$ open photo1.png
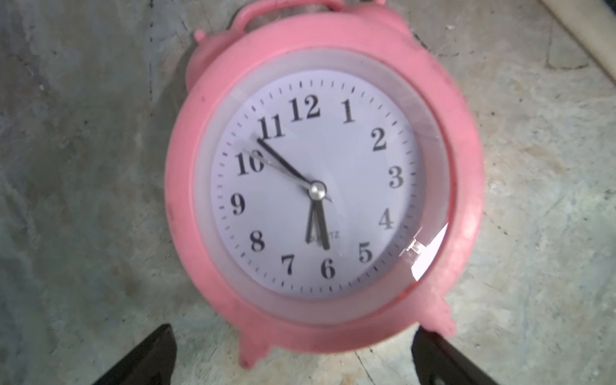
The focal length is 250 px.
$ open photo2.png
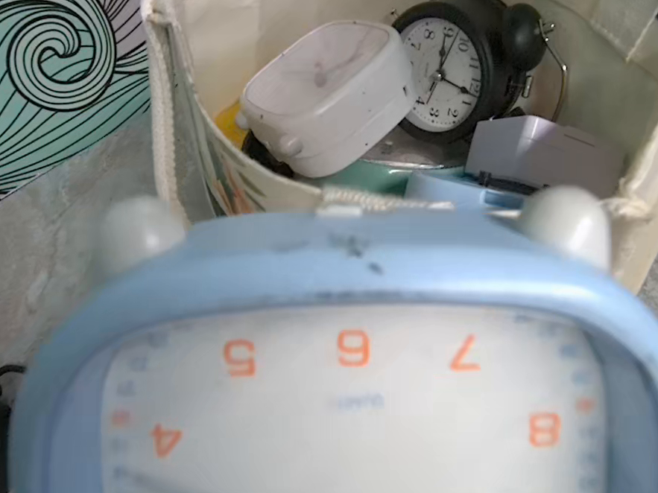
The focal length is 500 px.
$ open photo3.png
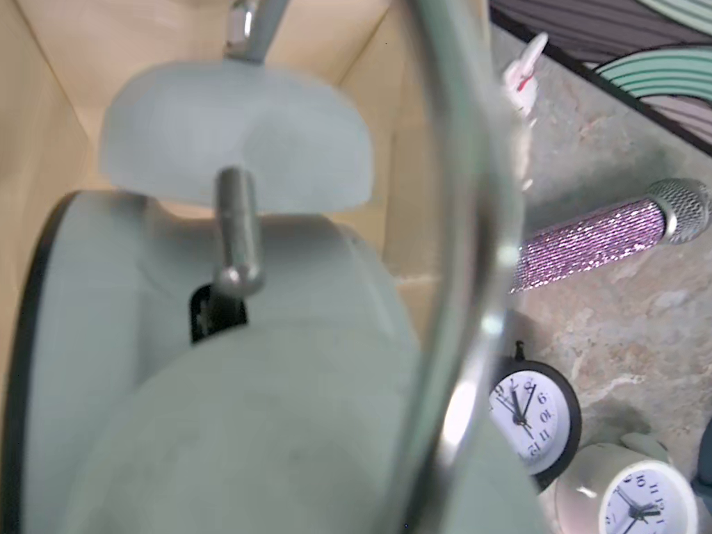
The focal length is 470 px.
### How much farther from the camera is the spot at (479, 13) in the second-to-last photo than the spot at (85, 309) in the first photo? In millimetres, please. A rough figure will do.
165

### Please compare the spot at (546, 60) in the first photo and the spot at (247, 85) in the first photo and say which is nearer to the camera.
spot at (247, 85) in the first photo

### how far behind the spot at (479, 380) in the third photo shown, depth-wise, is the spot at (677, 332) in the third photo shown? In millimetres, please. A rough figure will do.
415

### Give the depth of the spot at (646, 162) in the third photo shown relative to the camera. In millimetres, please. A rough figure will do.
476

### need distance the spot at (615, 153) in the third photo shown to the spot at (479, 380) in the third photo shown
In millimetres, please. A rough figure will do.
466

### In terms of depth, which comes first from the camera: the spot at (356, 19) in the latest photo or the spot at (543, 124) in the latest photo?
spot at (356, 19) in the latest photo

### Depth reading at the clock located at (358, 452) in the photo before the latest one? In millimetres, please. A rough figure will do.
64

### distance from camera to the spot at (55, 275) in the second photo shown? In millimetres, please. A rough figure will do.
461

